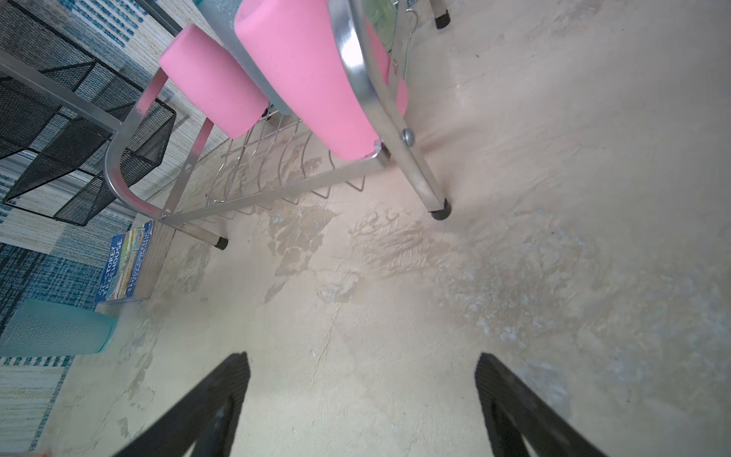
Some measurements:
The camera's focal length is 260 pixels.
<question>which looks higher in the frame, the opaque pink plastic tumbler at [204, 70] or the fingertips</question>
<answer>the opaque pink plastic tumbler at [204, 70]</answer>
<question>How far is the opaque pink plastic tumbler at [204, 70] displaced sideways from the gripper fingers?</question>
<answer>left 172 millimeters</answer>
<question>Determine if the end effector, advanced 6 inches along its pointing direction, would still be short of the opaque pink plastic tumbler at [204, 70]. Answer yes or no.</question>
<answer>yes</answer>
